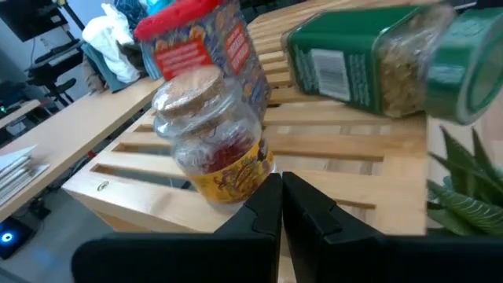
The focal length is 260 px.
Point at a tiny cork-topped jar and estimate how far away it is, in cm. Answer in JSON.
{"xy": [207, 120], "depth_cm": 9.6}
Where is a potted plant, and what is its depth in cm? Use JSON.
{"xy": [465, 200], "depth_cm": 15.5}
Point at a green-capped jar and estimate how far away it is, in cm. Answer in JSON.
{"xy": [401, 60], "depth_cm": 11.0}
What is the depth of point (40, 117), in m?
3.15
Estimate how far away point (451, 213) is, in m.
0.16
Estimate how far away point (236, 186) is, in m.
0.11
